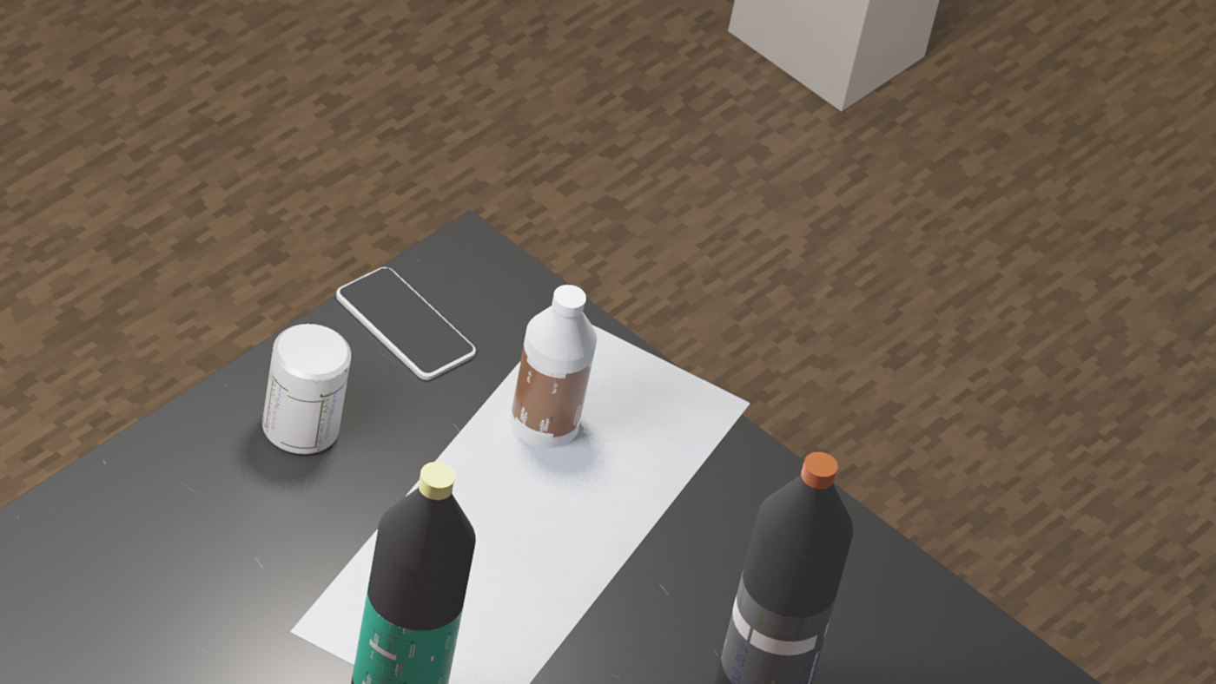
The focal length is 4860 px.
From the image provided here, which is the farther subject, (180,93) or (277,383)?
(180,93)

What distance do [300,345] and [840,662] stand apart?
593 millimetres

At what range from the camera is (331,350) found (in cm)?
460.6

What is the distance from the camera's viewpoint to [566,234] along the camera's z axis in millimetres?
5831

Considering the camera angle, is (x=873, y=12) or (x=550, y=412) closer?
(x=550, y=412)

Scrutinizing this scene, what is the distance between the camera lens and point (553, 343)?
4624 millimetres

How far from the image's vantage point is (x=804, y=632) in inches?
173.63

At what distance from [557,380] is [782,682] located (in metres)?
0.394

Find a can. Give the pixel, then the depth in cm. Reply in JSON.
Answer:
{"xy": [306, 389], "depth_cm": 458.9}

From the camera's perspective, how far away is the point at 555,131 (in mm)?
5958

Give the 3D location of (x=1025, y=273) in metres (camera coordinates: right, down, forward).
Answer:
(0.507, -0.083, 5.905)

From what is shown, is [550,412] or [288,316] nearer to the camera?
[550,412]

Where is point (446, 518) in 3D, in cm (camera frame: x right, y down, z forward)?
(-14.2, 15.5, 424.7)

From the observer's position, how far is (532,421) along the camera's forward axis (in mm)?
4691

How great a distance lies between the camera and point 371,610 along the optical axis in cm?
432.7

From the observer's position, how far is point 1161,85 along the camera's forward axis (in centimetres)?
619.4

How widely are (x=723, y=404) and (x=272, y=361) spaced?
18.56 inches

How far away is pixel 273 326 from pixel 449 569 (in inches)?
56.02
